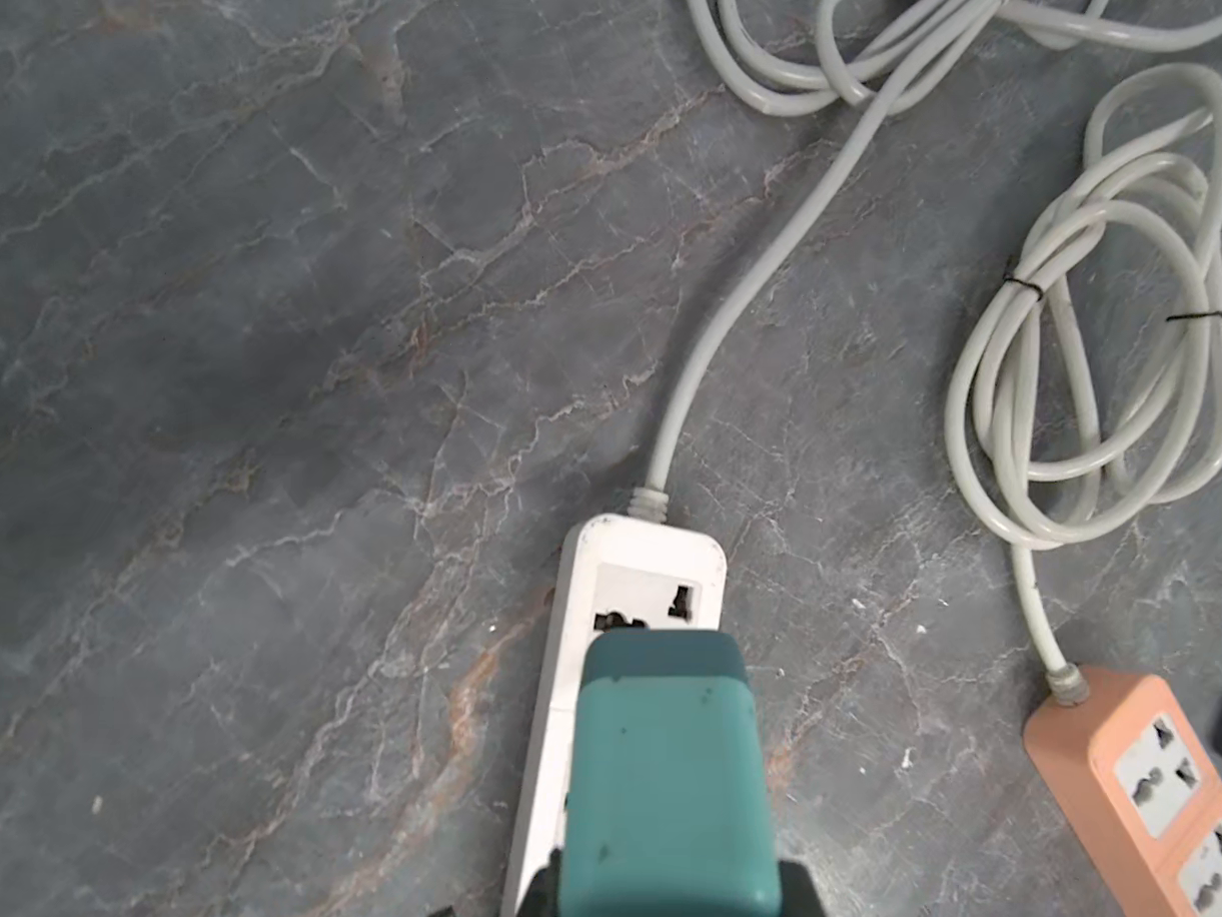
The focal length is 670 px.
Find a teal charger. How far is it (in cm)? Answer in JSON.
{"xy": [669, 867], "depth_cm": 7.5}
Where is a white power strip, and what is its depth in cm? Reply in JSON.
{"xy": [642, 575], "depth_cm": 20.5}
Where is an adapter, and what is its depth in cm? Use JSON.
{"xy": [1115, 750], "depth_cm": 25.1}
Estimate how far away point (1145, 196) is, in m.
0.278
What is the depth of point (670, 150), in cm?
24.9
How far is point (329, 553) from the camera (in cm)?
20.8
